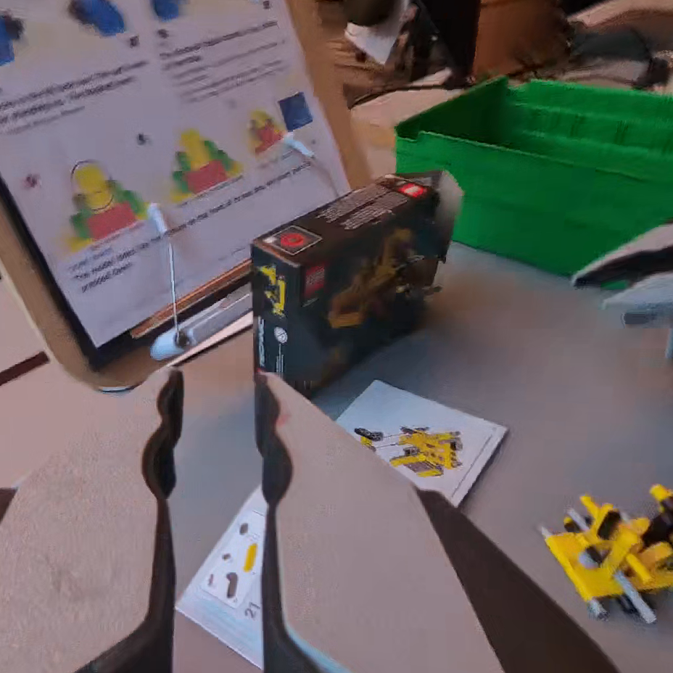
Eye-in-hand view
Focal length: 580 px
Input: Which is at a greater distance from the camera, the surface at 487,206 or the surface at 316,144? Format: JSON
Output: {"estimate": "surface at 487,206"}
Input: How far from the camera would you say the surface at 428,610 is, in inches? Format: JSON
Output: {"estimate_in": 2.9}
Input: Tell me the distance between the surface at 316,144 and the surface at 111,127. I need it in inches. Format: JSON
Output: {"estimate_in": 7.4}
Input: Tell which is farther away: the surface at 183,467 or the surface at 325,396. Format: JSON
Output: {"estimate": "surface at 325,396"}
Input: Find the depth of the surface at 111,127. I need it in inches. Format: JSON
Output: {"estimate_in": 14.9}
